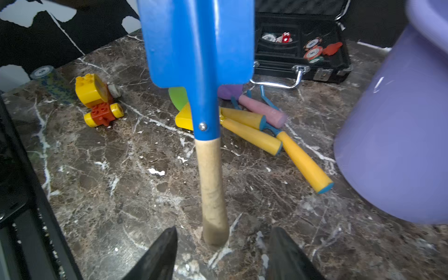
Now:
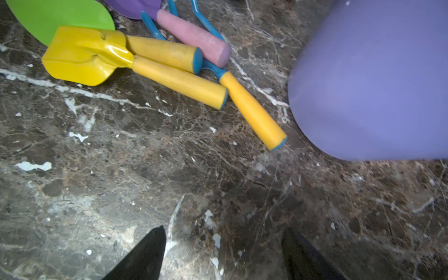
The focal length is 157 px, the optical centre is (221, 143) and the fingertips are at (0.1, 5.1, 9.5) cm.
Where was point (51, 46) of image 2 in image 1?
[181, 111]
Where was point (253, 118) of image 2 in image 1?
[303, 165]
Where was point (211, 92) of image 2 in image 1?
[270, 142]
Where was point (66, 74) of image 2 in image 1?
[184, 125]
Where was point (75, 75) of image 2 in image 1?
[188, 125]
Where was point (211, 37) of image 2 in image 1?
[273, 110]
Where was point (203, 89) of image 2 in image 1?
[264, 140]
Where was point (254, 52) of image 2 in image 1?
[304, 121]
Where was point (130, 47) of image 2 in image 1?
[222, 113]
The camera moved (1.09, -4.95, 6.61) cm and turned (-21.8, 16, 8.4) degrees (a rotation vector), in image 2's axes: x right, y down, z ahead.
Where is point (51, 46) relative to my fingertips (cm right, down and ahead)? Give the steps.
Same point in image 1: (181, 111)
Lens distortion: small
Corrected for the turn = (181, 111) rotated by (21.8, -16, -8.4) degrees = (105, 42)
Shift in x = 105 - 51 = 54 px
Pixels from centre = 105 - 221 = -116 px
Depth = (focal length * move right - pixels from centre * move ahead) / shift = (157 * 1.09 - (-116) * 6.61) / 54 = (171.13 - (-766.76)) / 54 = 937.89 / 54 = 17.4 cm
Right of the camera: about -18.9 cm
Down from the camera: about -10.1 cm
From the fingertips = (right, down, depth) - fingertips = (-18.9, -10.1, 17.4) - (0.1, 5.1, 9.5) = (-19.0, -15.2, 7.9) cm
Between the fingers? no
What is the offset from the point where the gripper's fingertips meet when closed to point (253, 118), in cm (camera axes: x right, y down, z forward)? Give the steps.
Same point in image 1: (303, 165)
Lens distortion: small, but non-square pixels can throw off triangulation
Depth: about 17.9 cm
Right of the camera: about 3.7 cm
Down from the camera: about -2.7 cm
From the fingertips = (right, down, depth) - fingertips = (3.7, -2.7, 17.9) - (0.1, 5.1, 9.5) = (3.6, -7.8, 8.4) cm
Between the fingers? no
